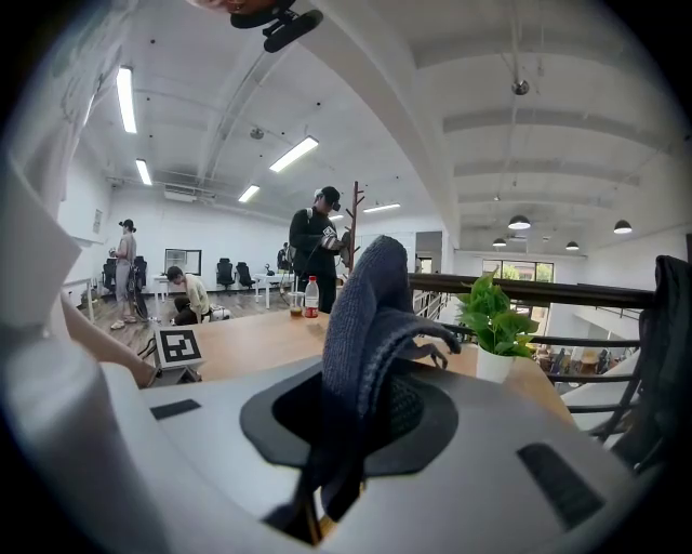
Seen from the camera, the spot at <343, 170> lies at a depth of 4.1 meters.
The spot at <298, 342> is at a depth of 0.5 meters.
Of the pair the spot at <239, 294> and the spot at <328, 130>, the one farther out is the spot at <239, 294>.
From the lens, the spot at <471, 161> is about 2.8 meters away.
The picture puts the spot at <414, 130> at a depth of 1.0 meters.
